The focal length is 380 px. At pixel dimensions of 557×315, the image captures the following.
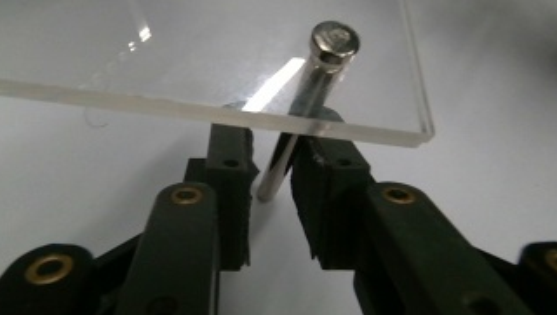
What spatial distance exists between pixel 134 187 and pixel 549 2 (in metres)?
0.30

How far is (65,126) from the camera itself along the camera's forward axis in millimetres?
107

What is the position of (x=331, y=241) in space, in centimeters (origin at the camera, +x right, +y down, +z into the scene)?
(1.1, 1.7, 8.0)

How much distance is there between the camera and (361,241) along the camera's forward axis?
0.08 meters

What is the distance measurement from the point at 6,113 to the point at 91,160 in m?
0.03

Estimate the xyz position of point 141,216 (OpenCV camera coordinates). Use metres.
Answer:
(-0.039, 0.017, 0.105)

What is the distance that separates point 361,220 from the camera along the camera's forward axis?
0.08 metres

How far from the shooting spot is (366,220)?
7.1 centimetres

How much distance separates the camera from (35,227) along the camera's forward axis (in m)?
0.09

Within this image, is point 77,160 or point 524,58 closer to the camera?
point 77,160

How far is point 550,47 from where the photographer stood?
240mm

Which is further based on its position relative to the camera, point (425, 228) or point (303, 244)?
point (303, 244)

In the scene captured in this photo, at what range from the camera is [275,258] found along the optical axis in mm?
116

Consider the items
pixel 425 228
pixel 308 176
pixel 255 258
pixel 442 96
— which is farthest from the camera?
pixel 442 96

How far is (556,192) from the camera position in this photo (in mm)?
180

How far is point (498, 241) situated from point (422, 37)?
102 millimetres

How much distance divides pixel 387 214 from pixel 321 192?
1.6cm

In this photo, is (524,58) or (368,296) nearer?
(368,296)

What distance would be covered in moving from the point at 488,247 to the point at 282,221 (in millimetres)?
83

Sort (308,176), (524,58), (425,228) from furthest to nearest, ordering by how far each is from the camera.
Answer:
1. (524,58)
2. (308,176)
3. (425,228)

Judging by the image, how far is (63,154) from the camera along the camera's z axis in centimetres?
10.4

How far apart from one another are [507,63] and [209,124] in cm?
17.6

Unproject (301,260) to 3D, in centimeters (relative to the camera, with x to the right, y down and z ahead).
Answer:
(0.7, 3.1, 11.9)
